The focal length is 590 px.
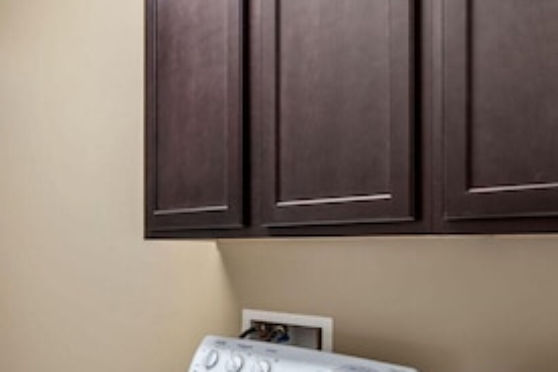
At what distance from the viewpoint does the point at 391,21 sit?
115 cm

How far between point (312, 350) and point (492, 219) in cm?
64

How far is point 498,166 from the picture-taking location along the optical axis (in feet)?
3.34

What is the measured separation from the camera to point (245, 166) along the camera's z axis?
1366 millimetres

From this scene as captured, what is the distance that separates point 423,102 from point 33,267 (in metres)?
1.95

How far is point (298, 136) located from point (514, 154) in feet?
1.43

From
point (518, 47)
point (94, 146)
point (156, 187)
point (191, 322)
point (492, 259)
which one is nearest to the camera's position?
point (518, 47)

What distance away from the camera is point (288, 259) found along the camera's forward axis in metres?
1.66

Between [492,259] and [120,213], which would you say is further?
[120,213]

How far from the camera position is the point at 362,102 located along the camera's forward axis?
1.18 m

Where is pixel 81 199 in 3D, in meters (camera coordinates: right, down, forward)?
(-0.78, 0.06, 2.25)

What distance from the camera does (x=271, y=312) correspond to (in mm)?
1661

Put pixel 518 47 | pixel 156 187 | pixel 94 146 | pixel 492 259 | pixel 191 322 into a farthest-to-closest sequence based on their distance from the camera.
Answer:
pixel 94 146 > pixel 191 322 > pixel 156 187 > pixel 492 259 > pixel 518 47

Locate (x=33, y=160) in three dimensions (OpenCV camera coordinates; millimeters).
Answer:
(-1082, -107, 2487)

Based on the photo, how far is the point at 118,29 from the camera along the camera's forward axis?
217 centimetres

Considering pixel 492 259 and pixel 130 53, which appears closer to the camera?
pixel 492 259

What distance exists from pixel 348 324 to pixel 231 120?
0.60 metres

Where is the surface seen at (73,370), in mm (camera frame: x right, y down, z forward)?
(-827, 745, 2222)

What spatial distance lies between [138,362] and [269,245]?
714mm

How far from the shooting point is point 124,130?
82.9 inches

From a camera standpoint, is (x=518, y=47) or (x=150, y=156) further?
(x=150, y=156)

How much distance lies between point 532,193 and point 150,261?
1.34 m

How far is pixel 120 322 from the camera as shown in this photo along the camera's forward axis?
6.78ft
